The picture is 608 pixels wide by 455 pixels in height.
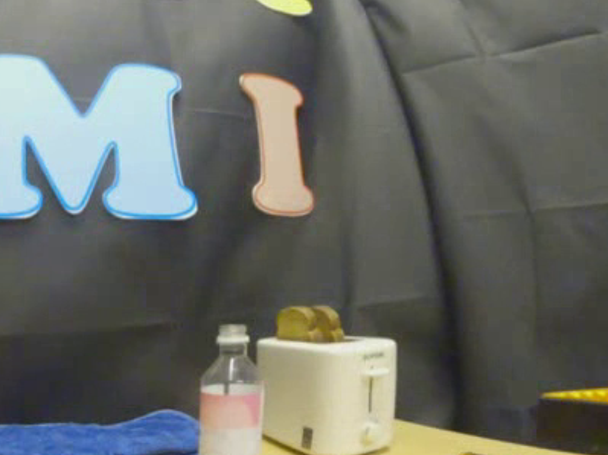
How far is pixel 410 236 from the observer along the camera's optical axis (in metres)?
1.050

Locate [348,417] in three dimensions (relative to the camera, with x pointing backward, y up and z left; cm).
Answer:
(-58.9, -26.4, -7.5)

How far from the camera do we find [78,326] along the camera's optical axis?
25.50 inches

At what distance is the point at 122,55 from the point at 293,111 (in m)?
0.362

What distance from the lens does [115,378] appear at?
669mm

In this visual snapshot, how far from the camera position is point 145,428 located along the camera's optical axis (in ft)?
2.058

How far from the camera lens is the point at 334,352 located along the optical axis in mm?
607

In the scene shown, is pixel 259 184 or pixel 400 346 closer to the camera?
pixel 259 184

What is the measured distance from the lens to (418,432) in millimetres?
730

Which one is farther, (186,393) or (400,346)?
(400,346)

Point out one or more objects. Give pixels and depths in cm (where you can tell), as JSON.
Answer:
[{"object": "folded blue towel", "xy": [73, 448], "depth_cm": 49.8}, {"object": "white toaster", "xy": [326, 393], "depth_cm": 59.7}, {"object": "clear water bottle", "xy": [227, 423]}]

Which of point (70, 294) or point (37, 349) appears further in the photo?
point (70, 294)

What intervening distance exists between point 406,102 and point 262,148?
0.435 m

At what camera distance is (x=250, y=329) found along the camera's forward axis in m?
0.831

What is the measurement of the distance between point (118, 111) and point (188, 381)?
52.7 centimetres

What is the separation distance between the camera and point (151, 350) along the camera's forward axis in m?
0.713

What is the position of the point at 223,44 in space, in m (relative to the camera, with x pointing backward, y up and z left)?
(-0.949, 0.428, 0.131)

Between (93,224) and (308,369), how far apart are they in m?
0.404
